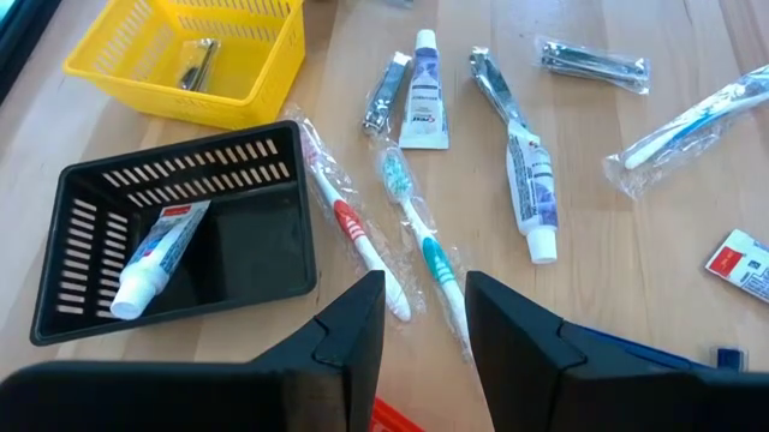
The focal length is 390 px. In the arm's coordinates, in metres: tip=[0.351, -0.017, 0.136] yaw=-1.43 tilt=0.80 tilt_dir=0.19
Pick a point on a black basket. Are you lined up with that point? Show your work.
Black basket: at (246, 265)
Spot straight below the gripper: (420, 351)
Offset right in the image: about -0.117 m
Offset up in the image: about 0.058 m
Image right, in the arm's axes = (cos(yaw), sin(yaw)) = (cos(-1.43), sin(-1.43)) = (0.140, -0.990)
Image up, in the arm's axes = (-sin(yaw), cos(yaw)) = (0.990, 0.140)
Move = offset right * image right + offset up * image up = -0.117 * (0.140, -0.990) + 0.058 * (0.990, 0.140) = (0.041, 0.124) m
Goal = tip + move = (0.351, -0.017) + (0.041, 0.124) = (0.392, 0.107) m
Length of the move = sqrt(0.041^2 + 0.124^2) = 0.131 m
Lined up (within 0.02 m)? 0.131 >= 0.02, so no
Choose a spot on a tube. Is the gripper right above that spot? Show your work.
Tube: at (145, 275)
Spot straight below the gripper: (420, 351)
Offset right in the image: about -0.152 m
Offset up in the image: about 0.036 m
Image right, in the arm's axes = (cos(yaw), sin(yaw)) = (cos(-1.43), sin(-1.43)) = (0.140, -0.990)
Image up, in the arm's axes = (-sin(yaw), cos(yaw)) = (0.990, 0.140)
Move = offset right * image right + offset up * image up = -0.152 * (0.140, -0.990) + 0.036 * (0.990, 0.140) = (0.014, 0.156) m
Goal = tip + move = (0.351, -0.017) + (0.014, 0.156) = (0.365, 0.139) m
Length of the move = sqrt(0.014^2 + 0.156^2) = 0.157 m
Lined up (within 0.02 m)? 0.157 >= 0.02, so no
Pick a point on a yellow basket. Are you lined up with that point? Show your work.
Yellow basket: at (124, 58)
Spot straight below the gripper: (420, 351)
Offset right in the image: about -0.228 m
Offset up in the image: about 0.221 m
Image right, in the arm's axes = (cos(yaw), sin(yaw)) = (cos(-1.43), sin(-1.43)) = (0.140, -0.990)
Image up, in the arm's axes = (-sin(yaw), cos(yaw)) = (0.990, 0.140)
Move = offset right * image right + offset up * image up = -0.228 * (0.140, -0.990) + 0.221 * (0.990, 0.140) = (0.187, 0.257) m
Goal = tip + move = (0.351, -0.017) + (0.187, 0.257) = (0.538, 0.240) m
Length of the move = sqrt(0.187^2 + 0.257^2) = 0.318 m
Lined up (within 0.02 m)? 0.318 >= 0.02, so no
